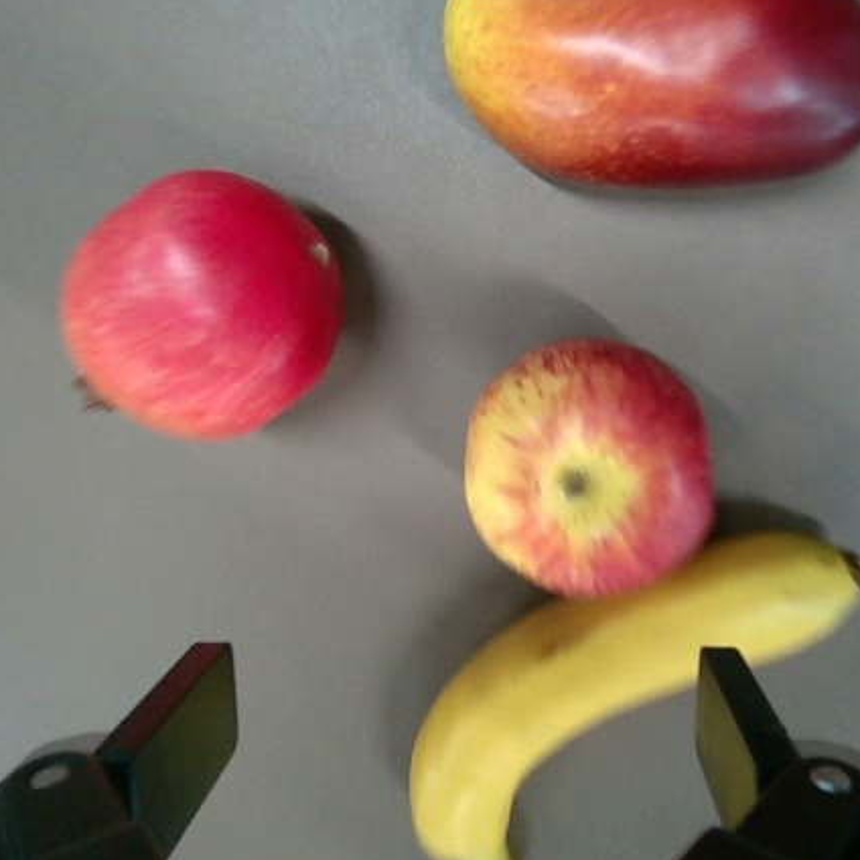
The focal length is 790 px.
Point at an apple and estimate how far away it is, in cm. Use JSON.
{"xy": [589, 467], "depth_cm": 21.2}
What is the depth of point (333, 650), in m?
0.300
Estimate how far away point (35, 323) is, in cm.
28.4
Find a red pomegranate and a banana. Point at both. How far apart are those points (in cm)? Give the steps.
Red pomegranate: at (201, 303), depth ≈ 20.3 cm
Banana: at (621, 668), depth ≈ 24.8 cm
Difference across the image ≈ 15.9 cm
Depth difference = 24.8 - 20.3 = 4.5 cm
Total distance = √(difference across the image² + depth difference²) = √(15.9² + 4.5²) = 16.5 cm
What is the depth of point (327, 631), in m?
0.298
